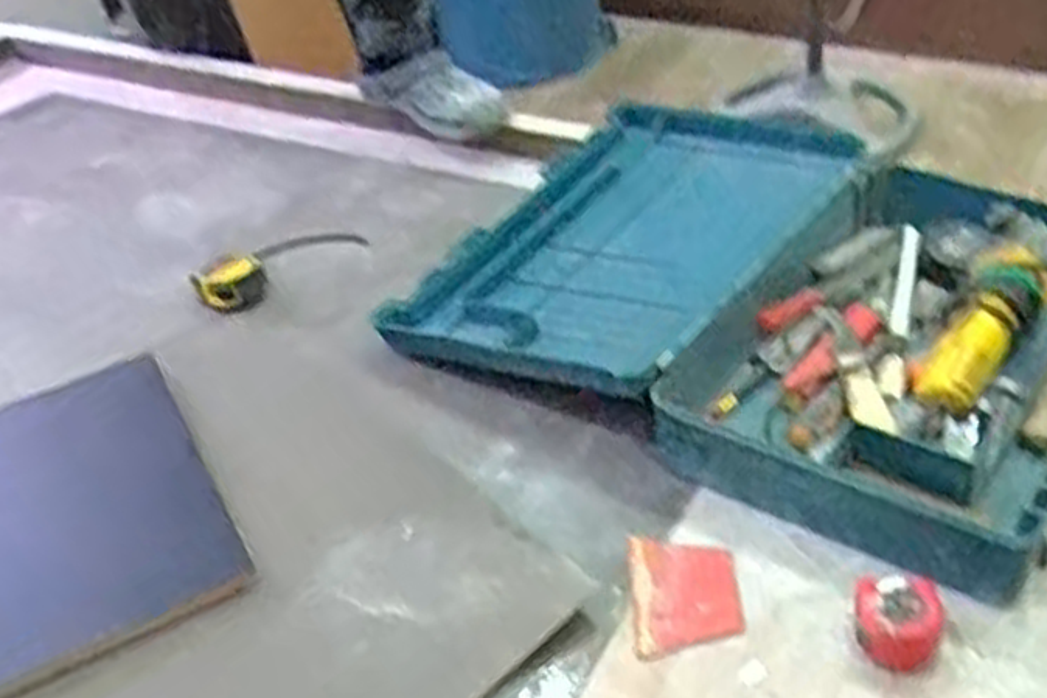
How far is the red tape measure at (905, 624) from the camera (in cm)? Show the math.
Opposite edges: (899, 574), (899, 673)
Real size ≈ 7.4 cm
Size in the image = 673 - 574 = 99 px
Focal length ≈ 1150 px
Depth = focal length * real size / size in the image = 1150 * 7.4 / 99 = 86.0 cm
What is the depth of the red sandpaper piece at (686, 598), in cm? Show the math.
Opposite edges: (649, 538), (649, 661)
Real size ≈ 9.7 cm
Size in the image = 661 - 538 = 123 px
Depth = focal length * real size / size in the image = 1150 * 9.7 / 123 = 90.7 cm
